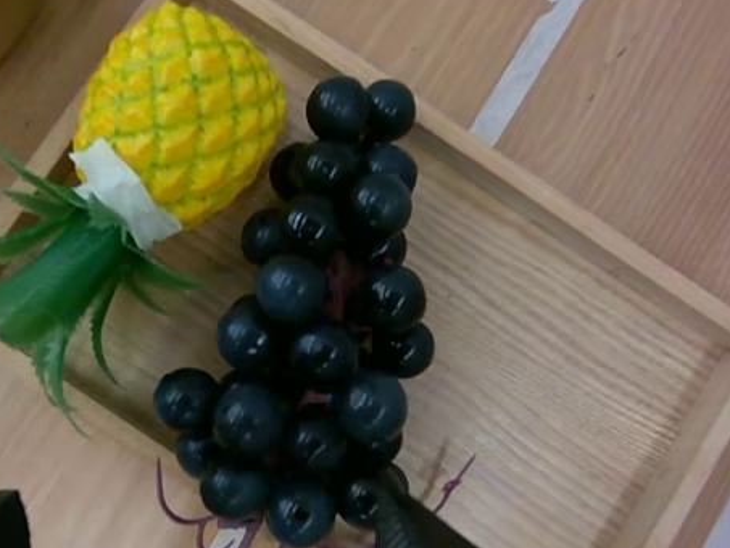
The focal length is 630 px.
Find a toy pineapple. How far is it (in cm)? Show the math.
Position in the image: (181, 108)
Edge pixels: (5, 343), (233, 30)
Apparent span = √((233 − 5)² + (343 − 30)²) = 387 px
Physical span ≈ 11.3 cm
Distance = focal length × physical span ÷ apparent span = 630 × 11.3 ÷ 387 = 18.4 cm
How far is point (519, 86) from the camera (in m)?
0.247
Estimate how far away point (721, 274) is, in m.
0.246
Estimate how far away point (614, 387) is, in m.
0.234
